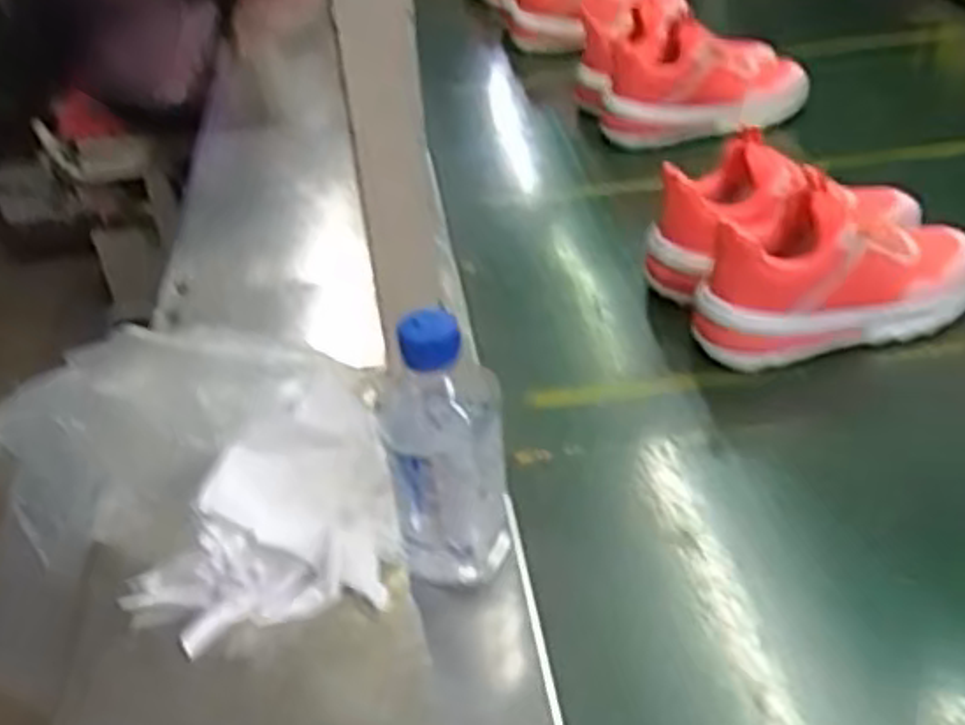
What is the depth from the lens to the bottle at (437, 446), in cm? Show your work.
Edges: (432, 306), (452, 588)
Physical size across the view: about 15.6 cm
Size in the image = sqrt((452 - 432)^2 + (588 - 306)^2) = 283 px
Focal length: about 990 px
Depth = focal length * physical size / size in the image = 990 * 15.6 / 283 = 54.6 cm
